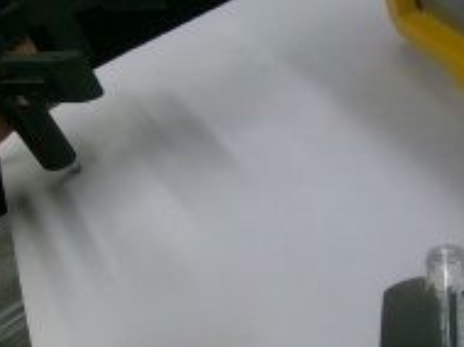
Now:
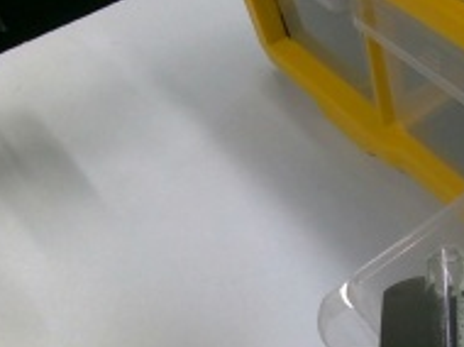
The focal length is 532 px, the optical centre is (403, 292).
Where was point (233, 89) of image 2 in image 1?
[361, 63]
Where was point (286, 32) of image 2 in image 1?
[418, 4]
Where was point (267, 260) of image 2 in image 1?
[408, 218]
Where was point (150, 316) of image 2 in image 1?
[295, 271]
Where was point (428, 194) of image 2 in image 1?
out of view
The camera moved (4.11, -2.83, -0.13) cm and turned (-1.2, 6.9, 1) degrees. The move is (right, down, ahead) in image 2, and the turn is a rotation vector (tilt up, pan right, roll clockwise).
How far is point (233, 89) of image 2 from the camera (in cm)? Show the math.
In image 1: (361, 63)
Lens distortion: small
Without the rotation = (361, 63) rotated by (1.2, -6.9, -1) degrees = (291, 47)
Disparity in x = 291 - 233 = 58 px
Pixels from centre = 291 - 403 = -112 px
Depth = (focal length × move right - pixels from centre × move ahead) / disparity = (532 × 4.11 - (-112) × (-0.13)) / 58 = (2186.52 - 14.56) / 58 = 2171.96 / 58 = 37.4 cm
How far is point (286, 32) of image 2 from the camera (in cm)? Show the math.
In image 1: (418, 4)
Lens distortion: small
Without the rotation = (418, 4) rotated by (1.2, -6.9, -1) degrees = (348, -12)
Disparity in x = 348 - 286 = 62 px
Pixels from centre = 348 - 403 = -55 px
Depth = (focal length × move right - pixels from centre × move ahead) / disparity = (532 × 4.11 - (-55) × (-0.13)) / 62 = (2186.52 - 7.15) / 62 = 2179.37 / 62 = 35.2 cm
